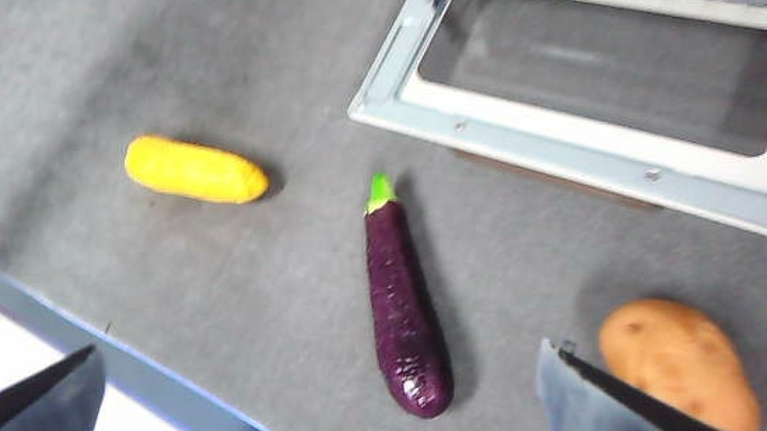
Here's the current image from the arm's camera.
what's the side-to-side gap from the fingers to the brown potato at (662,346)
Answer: It comes to 17.3 cm right.
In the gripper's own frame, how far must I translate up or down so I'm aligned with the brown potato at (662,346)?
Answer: Move 9.9 cm down.
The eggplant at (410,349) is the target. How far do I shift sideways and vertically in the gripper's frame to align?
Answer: It's 5.1 cm right and 13.3 cm down.
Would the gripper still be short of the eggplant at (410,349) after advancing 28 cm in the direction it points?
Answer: No.
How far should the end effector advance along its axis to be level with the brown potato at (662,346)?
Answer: About 17.1 cm along the axis.
